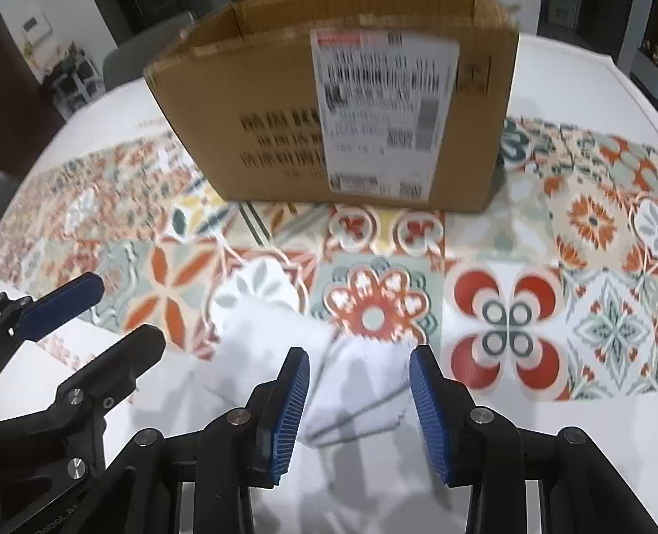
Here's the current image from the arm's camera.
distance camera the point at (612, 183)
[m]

I'd estimate 0.214 m.

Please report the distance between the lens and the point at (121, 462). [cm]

Its depth is about 5.7 cm.

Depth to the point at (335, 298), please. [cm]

I'd say 22.2 cm.

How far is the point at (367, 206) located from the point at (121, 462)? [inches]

~9.2 in

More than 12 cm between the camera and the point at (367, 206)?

Yes

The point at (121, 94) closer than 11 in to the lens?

No

